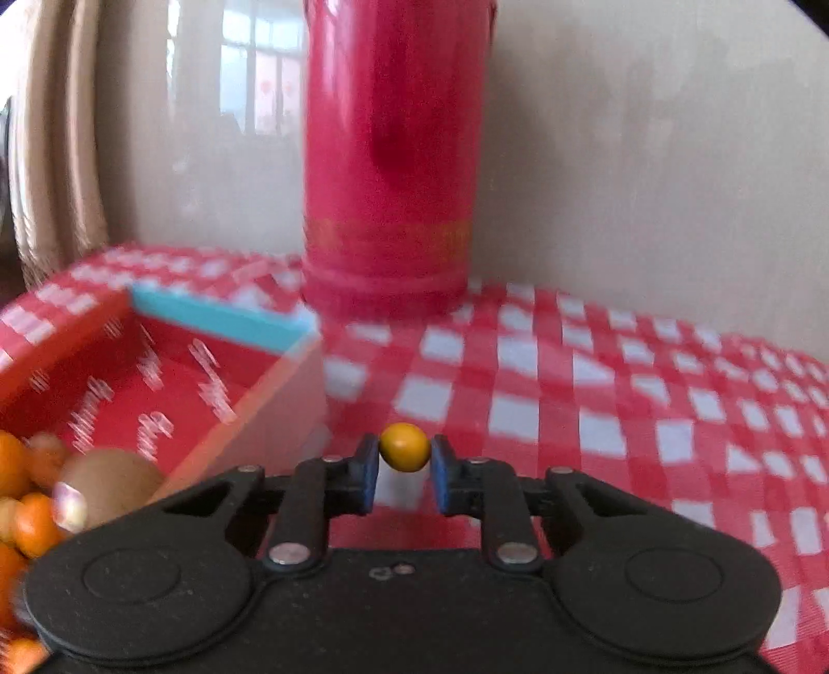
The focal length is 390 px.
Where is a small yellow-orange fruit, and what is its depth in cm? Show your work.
Location: (405, 447)
Edge pixels: (404, 422), (404, 472)
Span in the image = 472 - 422 = 50 px
Physical span ≈ 1.7 cm
Depth = focal length · physical span / span in the image = 390 · 1.7 / 50 = 13.3 cm
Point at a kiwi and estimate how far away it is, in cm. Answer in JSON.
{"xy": [107, 478], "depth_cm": 11.0}
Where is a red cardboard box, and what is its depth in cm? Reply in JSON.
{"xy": [224, 322], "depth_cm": 20.5}
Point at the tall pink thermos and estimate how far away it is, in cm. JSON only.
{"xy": [389, 156], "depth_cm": 23.2}
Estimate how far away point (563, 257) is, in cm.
38.0
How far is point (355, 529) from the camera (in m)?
0.15
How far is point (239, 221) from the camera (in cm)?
46.2
